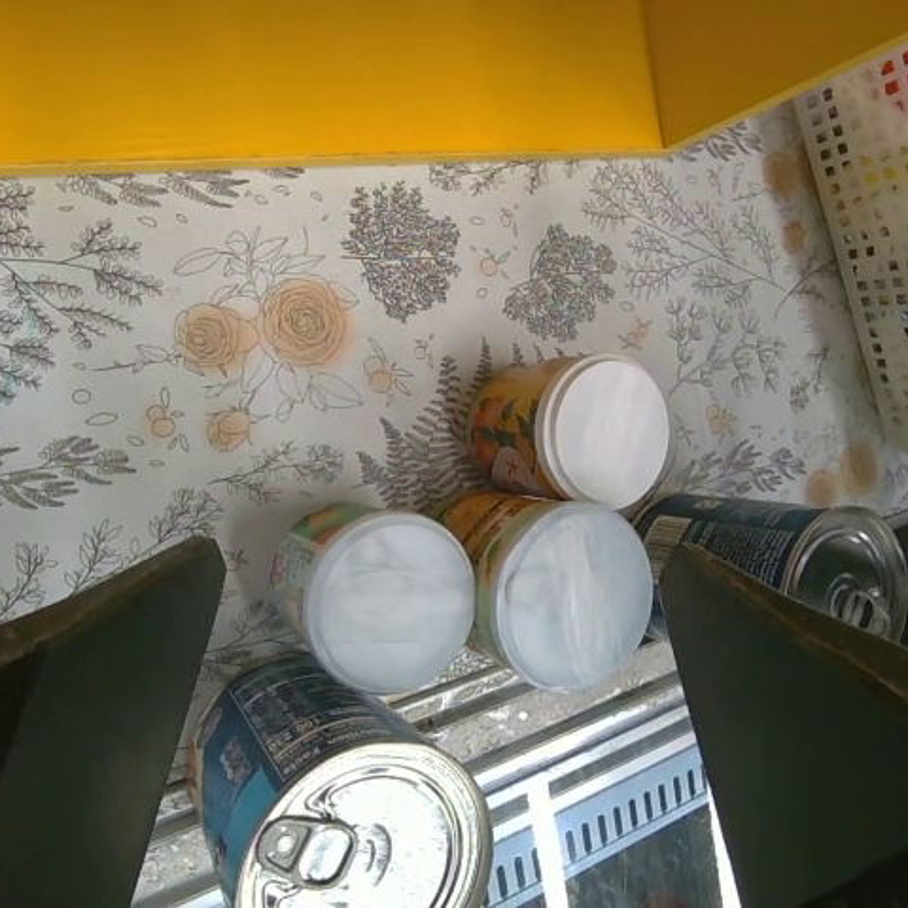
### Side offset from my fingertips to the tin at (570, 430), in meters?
0.052m right.

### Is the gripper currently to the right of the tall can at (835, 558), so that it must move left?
No.

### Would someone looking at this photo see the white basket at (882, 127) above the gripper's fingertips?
Yes.

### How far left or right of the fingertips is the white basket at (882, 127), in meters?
0.239m right.

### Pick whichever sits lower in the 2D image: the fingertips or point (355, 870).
Point (355, 870).

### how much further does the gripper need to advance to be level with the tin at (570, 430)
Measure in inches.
Approx. 4.7in.

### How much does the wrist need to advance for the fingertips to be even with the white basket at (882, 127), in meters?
Approx. 0.311m.

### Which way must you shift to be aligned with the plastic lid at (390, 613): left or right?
Left.

